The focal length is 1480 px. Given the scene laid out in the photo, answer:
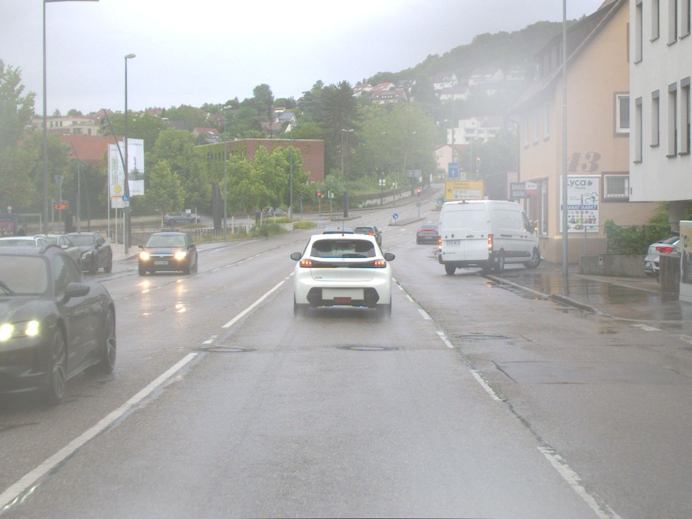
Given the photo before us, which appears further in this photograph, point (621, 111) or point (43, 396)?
point (621, 111)

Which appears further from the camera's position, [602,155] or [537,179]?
[537,179]

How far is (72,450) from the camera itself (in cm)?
1021

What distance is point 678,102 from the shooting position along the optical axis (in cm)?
3786

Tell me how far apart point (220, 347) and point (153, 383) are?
13.7ft

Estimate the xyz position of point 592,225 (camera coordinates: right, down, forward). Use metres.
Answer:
(9.55, -1.29, 57.29)

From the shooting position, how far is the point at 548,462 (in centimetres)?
979

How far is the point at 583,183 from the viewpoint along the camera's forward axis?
5719cm

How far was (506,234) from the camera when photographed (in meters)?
50.0

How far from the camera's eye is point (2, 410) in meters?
12.8

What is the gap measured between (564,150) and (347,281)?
35.2 metres

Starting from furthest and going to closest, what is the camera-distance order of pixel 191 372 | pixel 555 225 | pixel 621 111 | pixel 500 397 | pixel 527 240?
pixel 555 225 → pixel 621 111 → pixel 527 240 → pixel 191 372 → pixel 500 397

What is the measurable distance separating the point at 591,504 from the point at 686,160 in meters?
29.5

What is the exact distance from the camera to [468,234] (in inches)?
1975

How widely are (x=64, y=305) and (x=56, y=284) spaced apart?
0.20m

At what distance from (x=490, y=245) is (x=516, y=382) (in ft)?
115

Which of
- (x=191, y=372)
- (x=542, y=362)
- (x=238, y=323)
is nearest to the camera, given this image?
(x=191, y=372)

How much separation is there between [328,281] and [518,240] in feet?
89.2

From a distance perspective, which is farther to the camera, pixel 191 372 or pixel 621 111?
pixel 621 111

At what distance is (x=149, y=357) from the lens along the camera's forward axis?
17.6 metres

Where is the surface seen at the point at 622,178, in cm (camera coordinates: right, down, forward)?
(1072, -311, 5732)

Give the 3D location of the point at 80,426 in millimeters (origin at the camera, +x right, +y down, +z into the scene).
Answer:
(-2079, 1297, 11638)

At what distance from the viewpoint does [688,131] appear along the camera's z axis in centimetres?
3734
